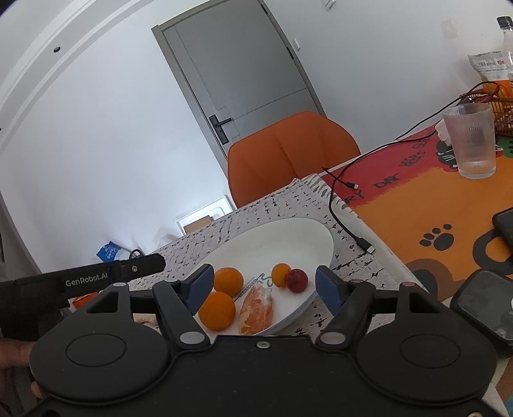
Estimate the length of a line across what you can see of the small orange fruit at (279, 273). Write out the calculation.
True size ≈ 2.7 cm
Edges: (276, 286), (283, 263)
Size in pixels = √((283 - 276)² + (286 - 263)²) = 24 px
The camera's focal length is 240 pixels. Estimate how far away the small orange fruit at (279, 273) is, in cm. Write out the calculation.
Depth = focal length × true size / size in pixels = 240 × 2.7 / 24 = 27.0 cm
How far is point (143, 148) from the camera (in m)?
1.669
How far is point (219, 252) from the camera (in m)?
0.344
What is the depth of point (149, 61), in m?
1.439
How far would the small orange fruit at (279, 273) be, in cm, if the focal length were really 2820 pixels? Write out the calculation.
Depth = focal length × true size / size in pixels = 2820 × 2.7 / 24 = 317.3 cm
